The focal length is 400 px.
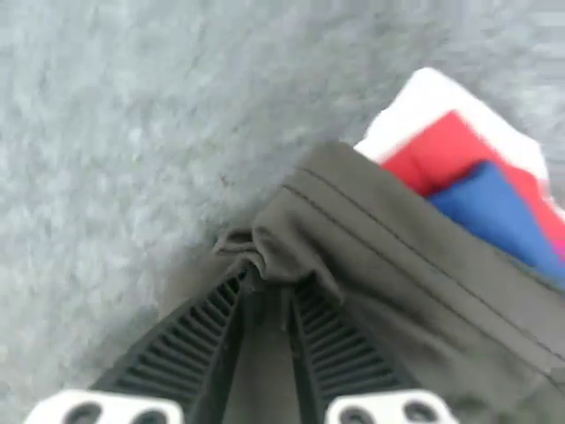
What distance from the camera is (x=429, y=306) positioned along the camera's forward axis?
11.2 cm

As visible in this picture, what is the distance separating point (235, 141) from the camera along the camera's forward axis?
0.14 metres

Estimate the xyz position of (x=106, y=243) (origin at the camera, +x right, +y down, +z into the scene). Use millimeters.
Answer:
(-67, 11, 144)

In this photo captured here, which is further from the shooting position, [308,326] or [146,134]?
[146,134]

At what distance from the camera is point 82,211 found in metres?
0.14

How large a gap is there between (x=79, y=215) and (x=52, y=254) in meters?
0.02

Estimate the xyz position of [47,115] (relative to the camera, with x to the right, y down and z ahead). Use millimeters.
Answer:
(-83, -33, 136)

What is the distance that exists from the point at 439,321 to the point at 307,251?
4.2 cm

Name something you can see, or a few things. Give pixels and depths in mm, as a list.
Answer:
- white shirt (424, 101): 135 mm
- olive shirt (397, 266): 111 mm
- blue shirt (494, 213): 114 mm
- red shirt (433, 150): 122 mm

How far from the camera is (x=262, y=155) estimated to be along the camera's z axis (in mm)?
147

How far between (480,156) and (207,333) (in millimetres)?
93

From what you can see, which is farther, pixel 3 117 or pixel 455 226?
pixel 3 117

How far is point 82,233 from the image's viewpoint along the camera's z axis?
143 millimetres

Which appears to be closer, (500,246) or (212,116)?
(500,246)

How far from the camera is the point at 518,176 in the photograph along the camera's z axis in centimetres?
12.7

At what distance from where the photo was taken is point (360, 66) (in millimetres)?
147

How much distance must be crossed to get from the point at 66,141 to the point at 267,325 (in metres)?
0.09

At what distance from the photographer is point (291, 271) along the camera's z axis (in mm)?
119
